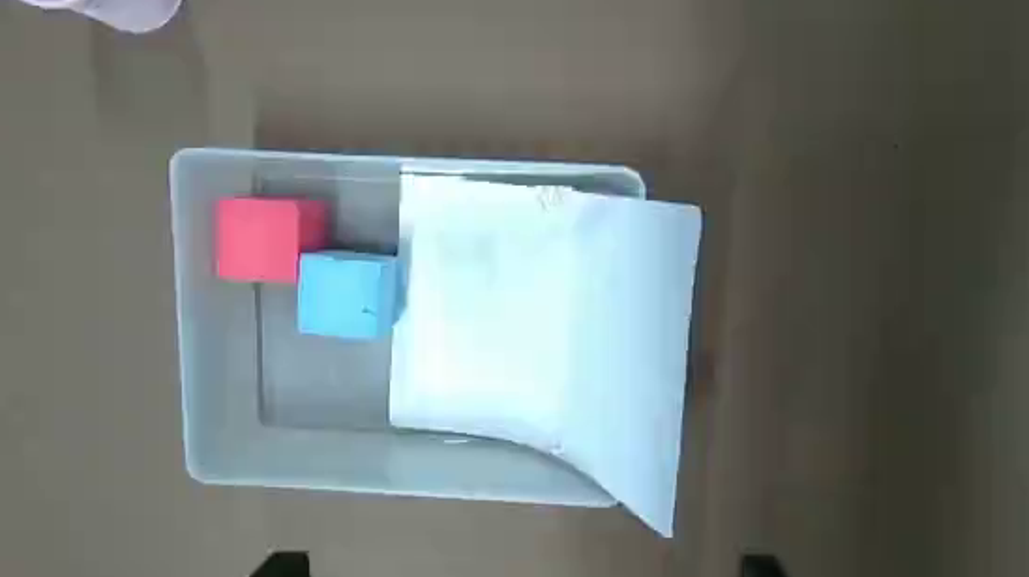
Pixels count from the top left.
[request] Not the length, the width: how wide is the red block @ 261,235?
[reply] 8.0cm
